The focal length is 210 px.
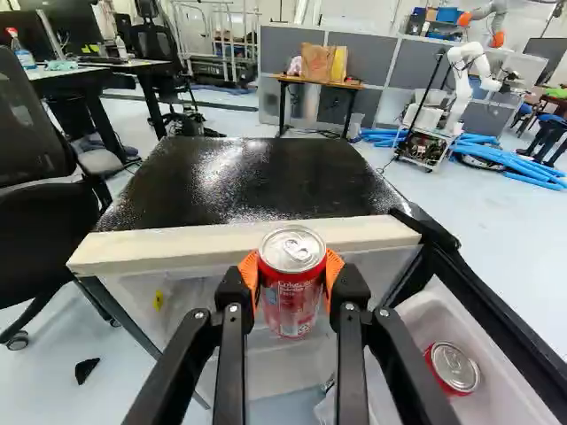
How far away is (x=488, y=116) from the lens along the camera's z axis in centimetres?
279.3

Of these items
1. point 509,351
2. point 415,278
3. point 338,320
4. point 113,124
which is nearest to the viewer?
point 338,320

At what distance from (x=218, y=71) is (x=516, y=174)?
5927 millimetres

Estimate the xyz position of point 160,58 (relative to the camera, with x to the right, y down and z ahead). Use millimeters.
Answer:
(-1329, -1659, 2119)

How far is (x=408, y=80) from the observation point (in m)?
2.65

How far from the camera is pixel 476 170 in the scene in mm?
2611

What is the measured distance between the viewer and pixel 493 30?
7.906ft

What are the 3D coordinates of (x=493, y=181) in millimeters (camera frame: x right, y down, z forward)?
(2370, -467, 2412)

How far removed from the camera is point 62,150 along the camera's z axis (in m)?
0.76

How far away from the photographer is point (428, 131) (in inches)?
88.88

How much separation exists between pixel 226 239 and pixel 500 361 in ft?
1.07

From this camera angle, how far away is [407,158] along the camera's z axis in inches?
99.06

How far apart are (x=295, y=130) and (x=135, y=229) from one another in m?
3.19

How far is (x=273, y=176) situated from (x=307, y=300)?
0.880ft

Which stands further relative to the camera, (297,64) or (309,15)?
(309,15)

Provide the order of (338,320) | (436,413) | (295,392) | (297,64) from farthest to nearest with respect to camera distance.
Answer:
(297,64), (295,392), (338,320), (436,413)

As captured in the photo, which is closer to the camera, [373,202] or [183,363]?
[183,363]

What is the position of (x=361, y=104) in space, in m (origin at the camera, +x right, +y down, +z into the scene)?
(0.986, -1.627, 2.917)

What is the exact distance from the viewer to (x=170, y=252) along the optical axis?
0.23 m

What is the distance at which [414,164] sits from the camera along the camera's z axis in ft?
8.48

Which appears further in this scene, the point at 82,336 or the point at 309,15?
the point at 309,15

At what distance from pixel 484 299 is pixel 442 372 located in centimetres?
9.3

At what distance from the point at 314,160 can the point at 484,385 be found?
42.8 cm
